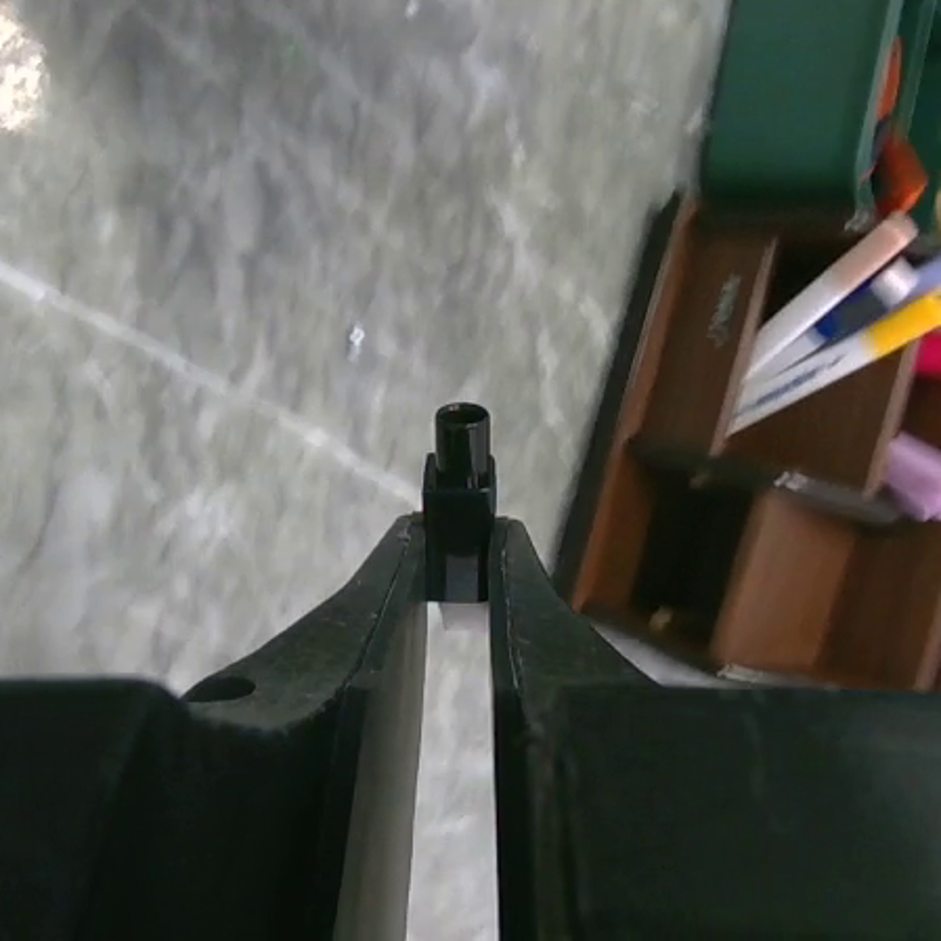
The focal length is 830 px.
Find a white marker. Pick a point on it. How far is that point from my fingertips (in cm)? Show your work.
Where the fingertips would meet: pixel (457, 536), depth ≈ 14.9 cm
White marker: pixel (883, 244), depth ≈ 30.5 cm
Ahead = object depth - fingertip depth = 30.5 - 14.9 = 15.6 cm
Right of the fingertips ≈ 15.3 cm
Down from the fingertips ≈ -8.9 cm
Total distance = √(ahead² + right² + down²) = √(15.6² + 15.3² + (-8.9)²) = 23.6 cm
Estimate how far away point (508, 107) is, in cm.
30.7
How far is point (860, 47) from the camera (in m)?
0.32
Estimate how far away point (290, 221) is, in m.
0.26
